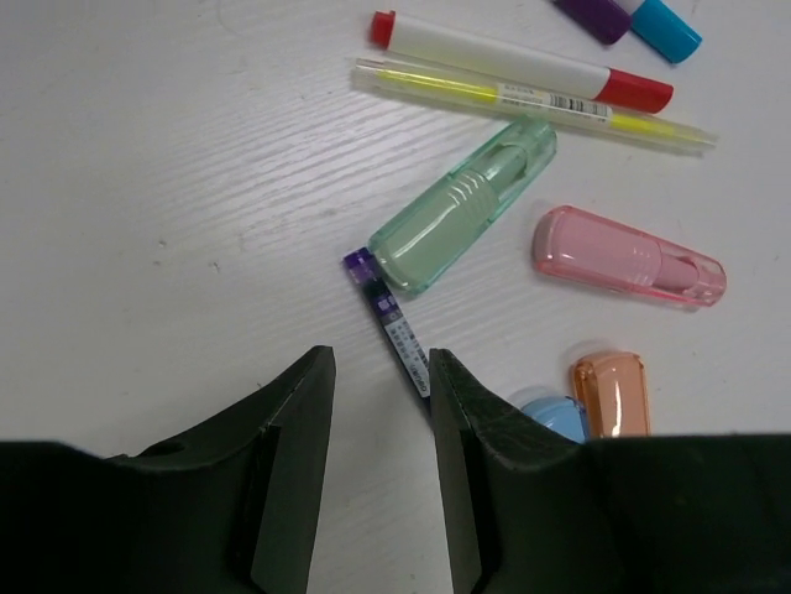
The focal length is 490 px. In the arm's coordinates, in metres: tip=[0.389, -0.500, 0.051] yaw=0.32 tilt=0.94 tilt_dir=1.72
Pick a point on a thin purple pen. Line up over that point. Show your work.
Thin purple pen: pixel (393, 319)
Where the gripper would land: (365, 350)
Offset right in the picture ≈ 0.009 m
Offset up in the picture ≈ 0.012 m
Picture right, in the arm's axes = (cos(yaw), sin(yaw)) = (cos(0.32), sin(0.32)) = (0.949, 0.315)
Picture up, in the arm's axes = (-sin(yaw), cos(yaw)) = (-0.315, 0.949)
Move = offset right × picture right + offset up × picture up = 0.009 × (0.949, 0.315) + 0.012 × (-0.315, 0.949) = (0.005, 0.014) m
Target = tip + move = (0.389, -0.500) + (0.005, 0.014) = (0.394, -0.486) m
Length of the move = √(0.005² + 0.014²) = 0.015 m
Lined up to begin with (within 0.02 m)? 0.015 < 0.02, so yes
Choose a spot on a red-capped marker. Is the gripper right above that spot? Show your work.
Red-capped marker: pixel (519, 56)
Where the gripper would land: (365, 350)
Offset right in the picture ≈ 0.058 m
Offset up in the picture ≈ 0.111 m
Picture right, in the arm's axes = (cos(yaw), sin(yaw)) = (cos(0.32), sin(0.32)) = (0.949, 0.315)
Picture up, in the arm's axes = (-sin(yaw), cos(yaw)) = (-0.315, 0.949)
Move = offset right × picture right + offset up × picture up = 0.058 × (0.949, 0.315) + 0.111 × (-0.315, 0.949) = (0.020, 0.124) m
Target = tip + move = (0.389, -0.500) + (0.020, 0.124) = (0.409, -0.376) m
Length of the move = √(0.020² + 0.124²) = 0.126 m
Lined up (within 0.02 m)? 0.126 ≥ 0.02, so no
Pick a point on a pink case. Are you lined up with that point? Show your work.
Pink case: pixel (628, 256)
Where the gripper would land: (365, 350)
Offset right in the picture ≈ 0.101 m
Offset up in the picture ≈ 0.035 m
Picture right, in the arm's axes = (cos(yaw), sin(yaw)) = (cos(0.32), sin(0.32)) = (0.949, 0.315)
Picture up, in the arm's axes = (-sin(yaw), cos(yaw)) = (-0.315, 0.949)
Move = offset right × picture right + offset up × picture up = 0.101 × (0.949, 0.315) + 0.035 × (-0.315, 0.949) = (0.085, 0.065) m
Target = tip + move = (0.389, -0.500) + (0.085, 0.065) = (0.474, -0.435) m
Length of the move = √(0.085² + 0.065²) = 0.107 m
Lined up (within 0.02 m)? 0.107 ≥ 0.02, so no
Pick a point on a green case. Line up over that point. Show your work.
Green case: pixel (464, 204)
Where the gripper would land: (365, 350)
Offset right in the picture ≈ 0.034 m
Offset up in the picture ≈ 0.052 m
Picture right, in the arm's axes = (cos(yaw), sin(yaw)) = (cos(0.32), sin(0.32)) = (0.949, 0.315)
Picture up, in the arm's axes = (-sin(yaw), cos(yaw)) = (-0.315, 0.949)
Move = offset right × picture right + offset up × picture up = 0.034 × (0.949, 0.315) + 0.052 × (-0.315, 0.949) = (0.016, 0.060) m
Target = tip + move = (0.389, -0.500) + (0.016, 0.060) = (0.405, -0.440) m
Length of the move = √(0.016² + 0.060²) = 0.062 m
Lined up to begin with (within 0.02 m)? 0.062 ≥ 0.02, so no
